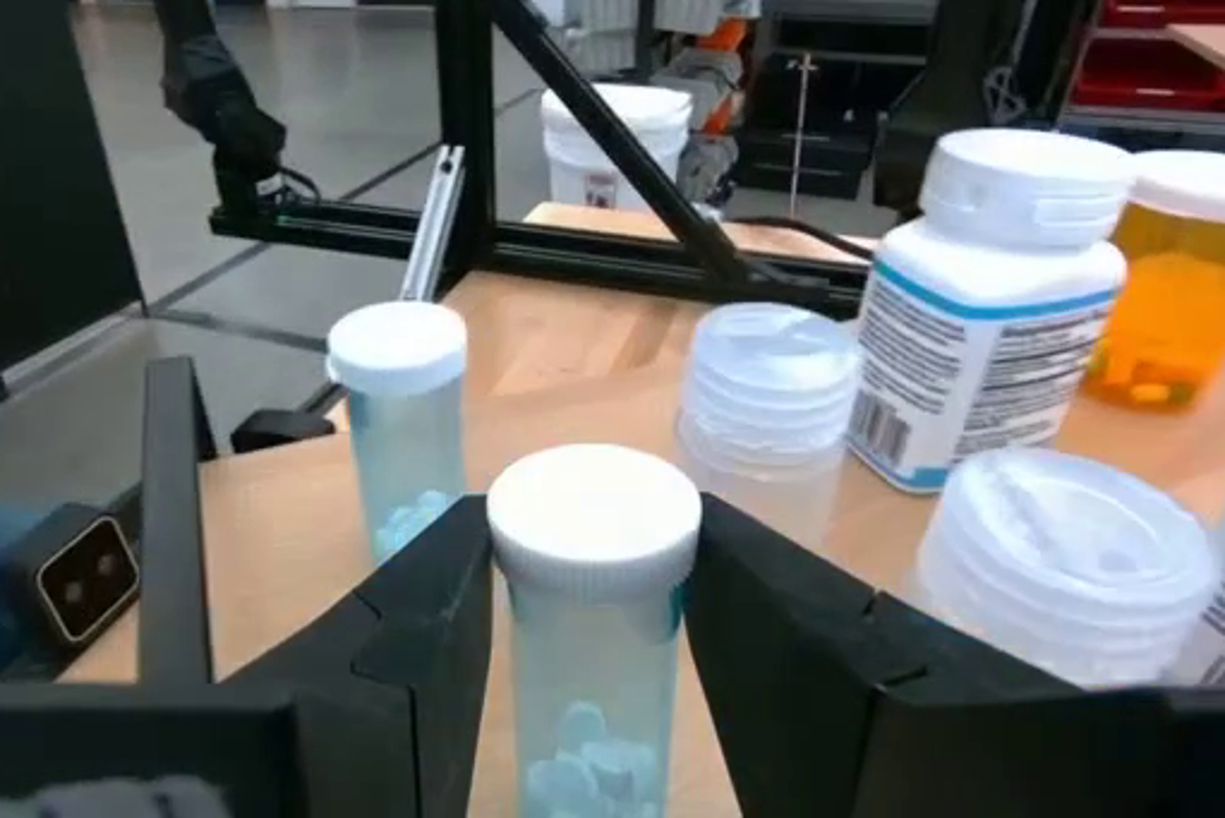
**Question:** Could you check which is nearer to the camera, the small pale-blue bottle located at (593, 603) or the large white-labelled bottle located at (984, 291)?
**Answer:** small pale-blue bottle

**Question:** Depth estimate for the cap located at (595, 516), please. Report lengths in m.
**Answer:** 0.089

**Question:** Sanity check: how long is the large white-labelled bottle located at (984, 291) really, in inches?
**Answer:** 3.5

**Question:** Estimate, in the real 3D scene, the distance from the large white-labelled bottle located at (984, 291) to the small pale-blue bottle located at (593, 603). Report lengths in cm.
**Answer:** 13.0

